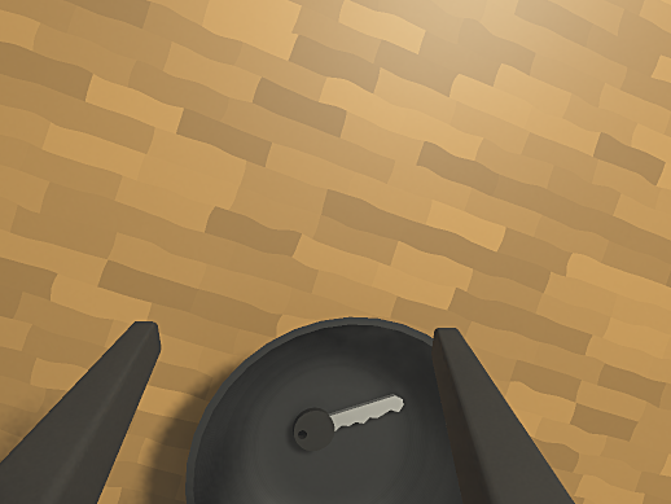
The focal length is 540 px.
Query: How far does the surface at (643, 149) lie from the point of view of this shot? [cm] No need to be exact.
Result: 27 cm
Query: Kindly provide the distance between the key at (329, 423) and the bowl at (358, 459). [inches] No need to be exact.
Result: 1 in
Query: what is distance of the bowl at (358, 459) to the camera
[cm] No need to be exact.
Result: 25 cm
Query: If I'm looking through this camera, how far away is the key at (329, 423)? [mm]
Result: 241 mm
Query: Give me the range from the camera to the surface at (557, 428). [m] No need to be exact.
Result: 0.28 m
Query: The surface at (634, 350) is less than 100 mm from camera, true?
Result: no
